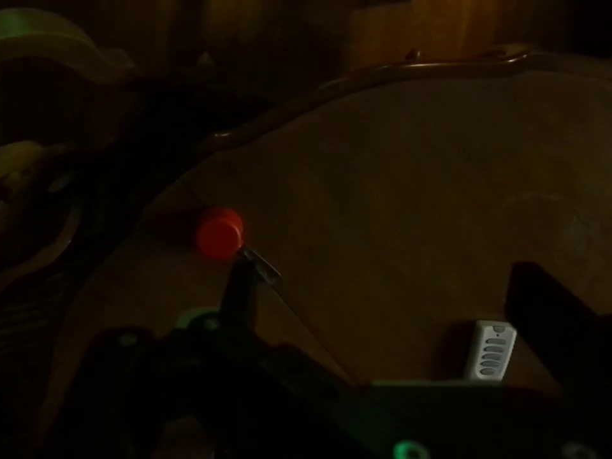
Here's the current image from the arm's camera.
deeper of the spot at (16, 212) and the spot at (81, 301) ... The spot at (16, 212)
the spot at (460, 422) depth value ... 86 millimeters
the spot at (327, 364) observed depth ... 625 millimeters
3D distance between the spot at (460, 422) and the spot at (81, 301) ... 577 millimeters
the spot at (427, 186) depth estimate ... 544 millimeters
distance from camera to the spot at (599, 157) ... 539 millimeters
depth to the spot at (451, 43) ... 1061 millimeters
